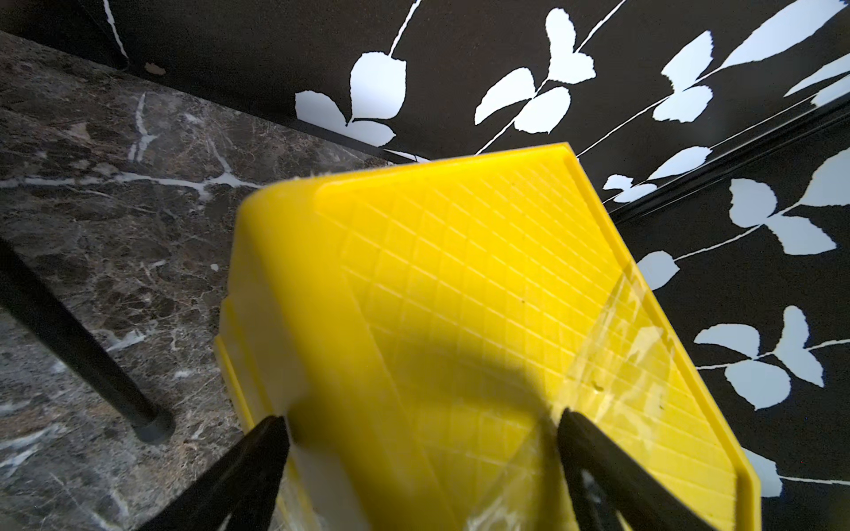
Where does the yellow box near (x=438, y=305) sit relative to the end effector, in its frame, along all three axes? Round it. right 1cm, up 3cm, forward 1cm
